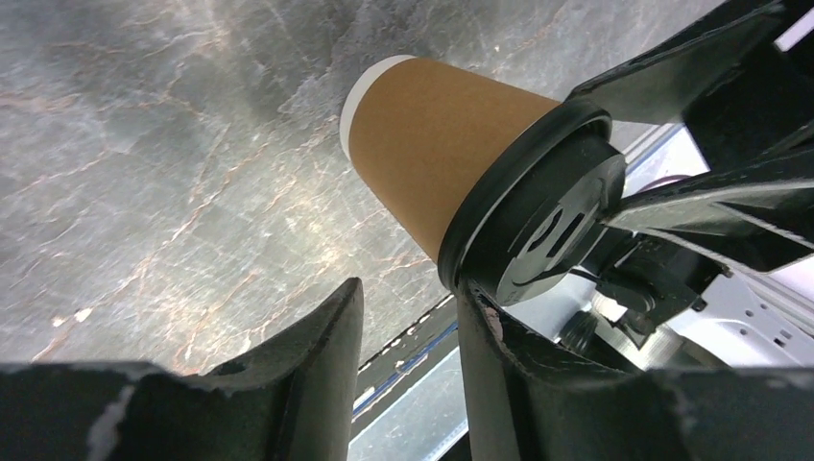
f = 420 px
- Is the lid near (538, 221) right of the gripper or left of it?
- Right.
- Estimate the straight-line distance from the gripper tips to the cup near (427, 158). [centimetres]
- Approx. 4.5 centimeters.
- Depth to the lid near (538, 221), please. [centimetres]
- Approx. 12.7 centimeters.
